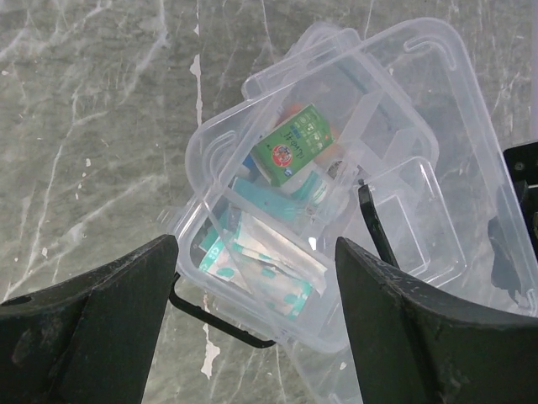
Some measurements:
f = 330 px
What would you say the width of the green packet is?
About 3.3 cm
